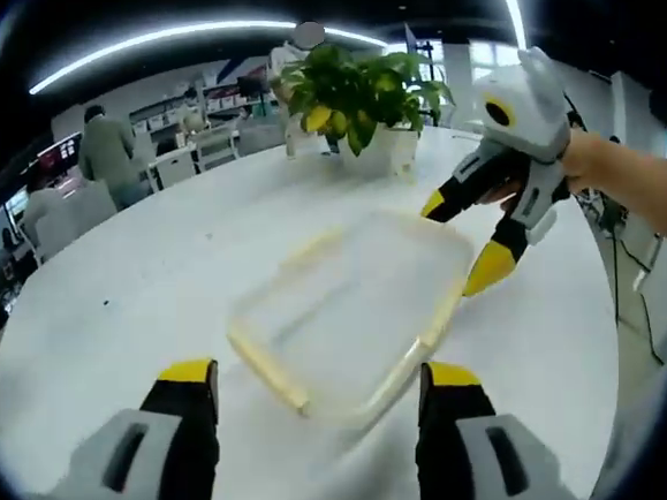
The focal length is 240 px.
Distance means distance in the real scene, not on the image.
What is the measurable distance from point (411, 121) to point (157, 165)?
105.07 inches

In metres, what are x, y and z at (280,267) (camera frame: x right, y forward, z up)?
(-0.064, 0.289, -0.022)

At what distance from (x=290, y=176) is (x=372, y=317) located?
0.475 metres

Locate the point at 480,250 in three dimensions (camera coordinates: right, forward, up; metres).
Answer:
(0.198, 0.283, 0.000)

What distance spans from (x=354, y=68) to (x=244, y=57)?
6.185m

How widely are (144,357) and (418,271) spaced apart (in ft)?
1.030

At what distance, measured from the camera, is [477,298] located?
219mm

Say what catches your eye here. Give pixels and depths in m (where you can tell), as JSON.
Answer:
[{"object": "potted plant", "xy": [358, 92], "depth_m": 0.391}, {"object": "clear plastic food container", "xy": [347, 311]}, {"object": "round white bench", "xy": [116, 300], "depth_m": 0.248}]

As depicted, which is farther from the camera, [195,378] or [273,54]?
[273,54]

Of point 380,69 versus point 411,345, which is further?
point 380,69

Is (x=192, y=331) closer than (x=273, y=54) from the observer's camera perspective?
Yes

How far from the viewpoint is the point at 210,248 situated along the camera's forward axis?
0.342 meters

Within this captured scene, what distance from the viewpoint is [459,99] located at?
4.040m

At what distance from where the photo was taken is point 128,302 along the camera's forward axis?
24.4 centimetres

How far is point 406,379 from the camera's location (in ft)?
0.530

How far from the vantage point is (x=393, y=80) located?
36.5 centimetres

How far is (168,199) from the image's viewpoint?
610 mm

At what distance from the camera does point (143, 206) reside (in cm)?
61.1
